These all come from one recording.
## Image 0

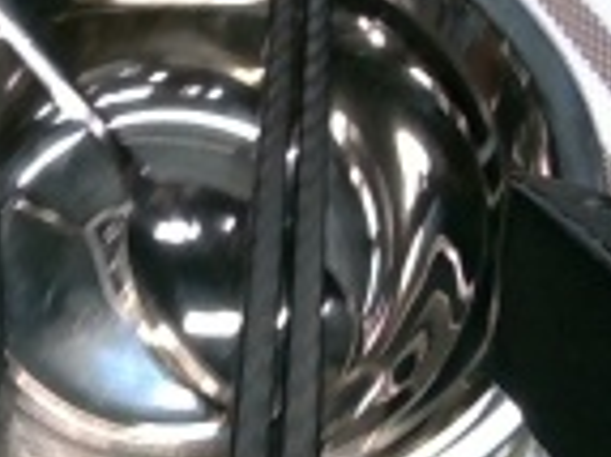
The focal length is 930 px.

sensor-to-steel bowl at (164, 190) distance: 185 mm
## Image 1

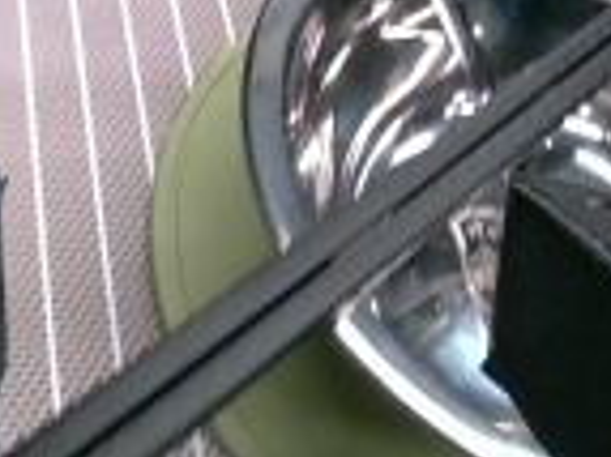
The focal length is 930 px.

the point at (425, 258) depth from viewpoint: 199 mm
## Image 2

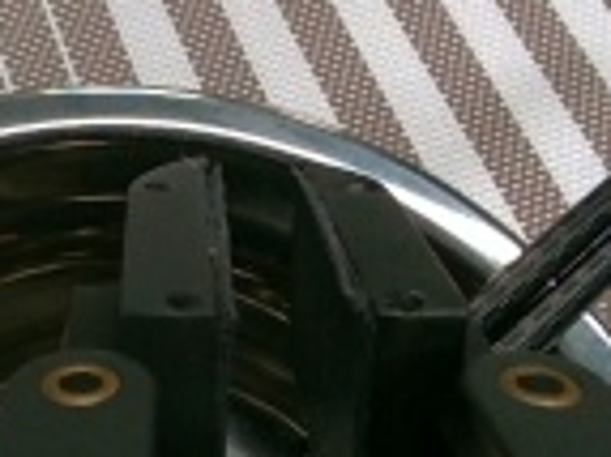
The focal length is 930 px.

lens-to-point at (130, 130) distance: 112 mm
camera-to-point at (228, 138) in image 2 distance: 101 mm
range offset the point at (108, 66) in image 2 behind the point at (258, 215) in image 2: 69 mm
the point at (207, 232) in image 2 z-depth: 89 mm
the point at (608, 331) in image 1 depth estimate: 84 mm
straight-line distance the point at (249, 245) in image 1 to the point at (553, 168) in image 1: 76 mm
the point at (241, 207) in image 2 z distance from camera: 111 mm
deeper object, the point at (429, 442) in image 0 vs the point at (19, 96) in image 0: the point at (19, 96) in image 0
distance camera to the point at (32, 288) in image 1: 183 mm
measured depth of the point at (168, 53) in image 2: 185 mm
